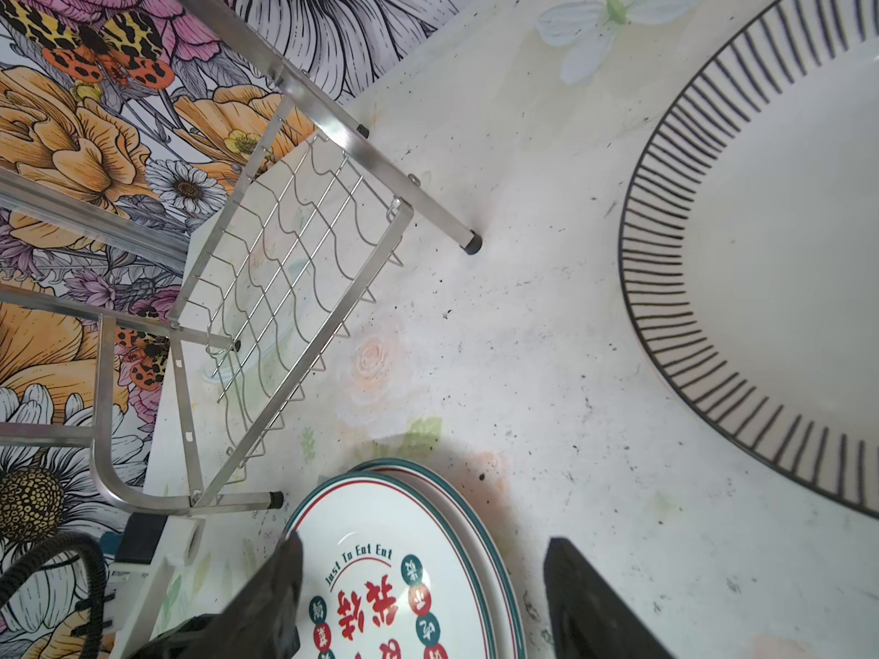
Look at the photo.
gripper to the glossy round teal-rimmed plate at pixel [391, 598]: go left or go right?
The glossy round teal-rimmed plate at pixel [391, 598]? left.

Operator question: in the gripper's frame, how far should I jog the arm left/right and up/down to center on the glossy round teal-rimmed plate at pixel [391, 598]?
Move 0.8 inches left and 6.8 inches down.

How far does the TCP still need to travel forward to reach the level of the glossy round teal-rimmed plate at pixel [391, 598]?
Looks like 3.8 inches.

